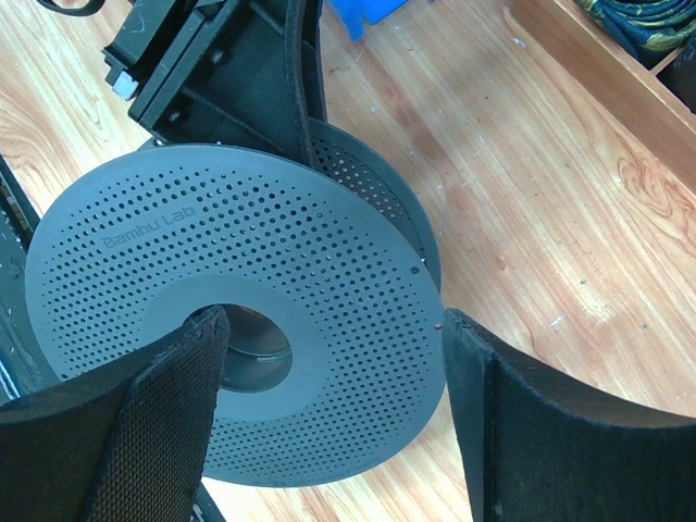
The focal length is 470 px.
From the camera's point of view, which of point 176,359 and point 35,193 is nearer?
point 176,359

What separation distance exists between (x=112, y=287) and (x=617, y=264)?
0.944ft

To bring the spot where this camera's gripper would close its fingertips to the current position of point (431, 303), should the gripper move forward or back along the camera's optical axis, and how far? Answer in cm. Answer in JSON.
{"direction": "forward", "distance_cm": 4.4}

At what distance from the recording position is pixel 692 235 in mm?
285

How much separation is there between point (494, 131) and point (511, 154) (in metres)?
0.019

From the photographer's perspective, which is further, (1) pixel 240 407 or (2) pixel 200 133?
(1) pixel 240 407

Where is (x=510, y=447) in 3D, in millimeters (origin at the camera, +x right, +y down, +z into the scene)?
(30, 35, 86)

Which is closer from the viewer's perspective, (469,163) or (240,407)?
(240,407)

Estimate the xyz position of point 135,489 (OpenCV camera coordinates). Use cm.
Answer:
(-3.9, 4.2, 8.7)

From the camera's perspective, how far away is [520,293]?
11.91 inches

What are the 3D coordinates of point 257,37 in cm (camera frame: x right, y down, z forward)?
(-3.3, -8.2, 17.2)

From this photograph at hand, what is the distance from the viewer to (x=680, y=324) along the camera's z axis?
11.29 inches

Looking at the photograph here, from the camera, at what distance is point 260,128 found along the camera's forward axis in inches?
7.49

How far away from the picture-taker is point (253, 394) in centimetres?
23.4

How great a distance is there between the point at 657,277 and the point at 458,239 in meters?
0.125

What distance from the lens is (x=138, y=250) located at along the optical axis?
197mm

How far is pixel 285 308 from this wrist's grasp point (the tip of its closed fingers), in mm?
59

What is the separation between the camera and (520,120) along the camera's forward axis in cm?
30.1

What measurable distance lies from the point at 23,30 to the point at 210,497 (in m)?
0.382

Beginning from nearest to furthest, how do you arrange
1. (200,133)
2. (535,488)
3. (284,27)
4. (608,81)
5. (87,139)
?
(535,488) → (284,27) → (200,133) → (608,81) → (87,139)

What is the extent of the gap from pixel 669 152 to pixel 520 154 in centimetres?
8.5

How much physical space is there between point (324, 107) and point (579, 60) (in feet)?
0.535

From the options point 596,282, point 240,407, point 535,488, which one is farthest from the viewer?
point 596,282

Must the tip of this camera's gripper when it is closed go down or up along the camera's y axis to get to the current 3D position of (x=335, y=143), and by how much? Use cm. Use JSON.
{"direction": "up", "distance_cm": 7.2}

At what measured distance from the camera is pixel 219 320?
0.464ft

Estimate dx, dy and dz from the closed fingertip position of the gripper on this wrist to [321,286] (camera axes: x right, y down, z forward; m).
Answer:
(-0.007, -0.008, 0.047)

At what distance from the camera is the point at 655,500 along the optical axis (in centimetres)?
5.0
